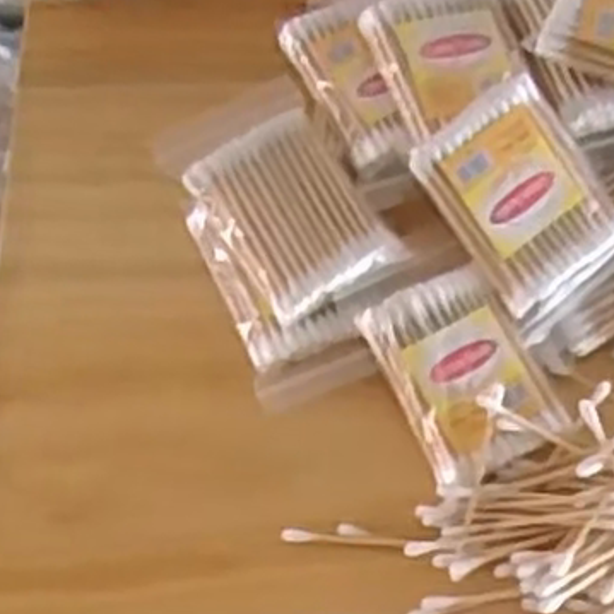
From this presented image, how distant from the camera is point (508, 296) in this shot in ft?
1.473

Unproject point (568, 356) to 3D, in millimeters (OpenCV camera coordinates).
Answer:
(101, 19, 461)

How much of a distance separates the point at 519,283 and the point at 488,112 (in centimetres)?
6.5

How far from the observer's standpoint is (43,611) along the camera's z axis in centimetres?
41.9

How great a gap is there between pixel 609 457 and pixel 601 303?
0.206 ft

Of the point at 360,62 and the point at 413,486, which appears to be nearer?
the point at 413,486

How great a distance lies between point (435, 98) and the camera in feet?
1.504

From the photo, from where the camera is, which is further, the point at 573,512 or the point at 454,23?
the point at 454,23

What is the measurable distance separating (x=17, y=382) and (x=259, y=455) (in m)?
0.096

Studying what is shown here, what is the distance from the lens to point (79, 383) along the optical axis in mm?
455

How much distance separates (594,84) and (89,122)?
0.207 metres

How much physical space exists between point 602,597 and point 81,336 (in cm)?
21.4

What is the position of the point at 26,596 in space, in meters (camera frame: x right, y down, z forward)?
(-0.098, 0.101, 0.422)

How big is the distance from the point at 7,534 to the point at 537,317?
0.211 meters

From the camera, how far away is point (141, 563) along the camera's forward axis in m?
0.430

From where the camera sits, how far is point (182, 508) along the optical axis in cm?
43.9

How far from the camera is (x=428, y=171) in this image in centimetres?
43.8

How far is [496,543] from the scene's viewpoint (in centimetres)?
42.9

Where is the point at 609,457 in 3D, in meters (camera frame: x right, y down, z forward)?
(0.109, 0.054, 0.433)

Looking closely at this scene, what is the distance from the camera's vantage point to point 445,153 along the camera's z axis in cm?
43.6
